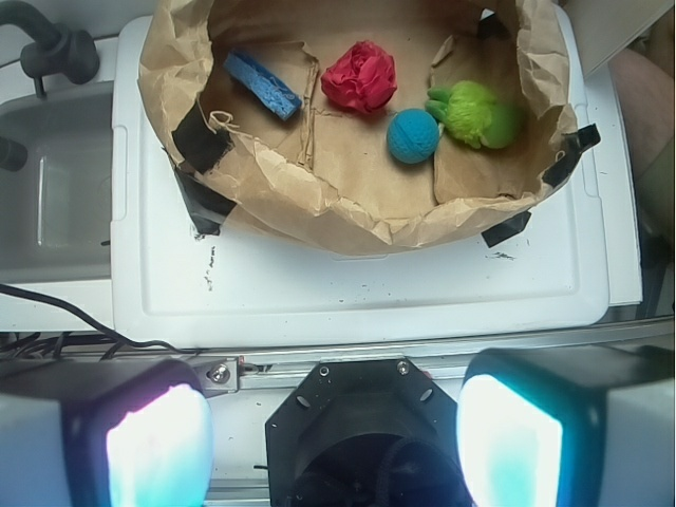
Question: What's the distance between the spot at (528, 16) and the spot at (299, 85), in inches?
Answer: 6.8 in

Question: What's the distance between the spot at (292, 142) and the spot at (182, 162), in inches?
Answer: 5.0 in

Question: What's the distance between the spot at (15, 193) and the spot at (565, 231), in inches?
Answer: 20.9 in

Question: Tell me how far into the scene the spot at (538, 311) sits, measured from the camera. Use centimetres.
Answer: 27.8 cm

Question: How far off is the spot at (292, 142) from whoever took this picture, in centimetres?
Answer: 28.7 cm

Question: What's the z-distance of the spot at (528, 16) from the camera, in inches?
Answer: 7.2 in

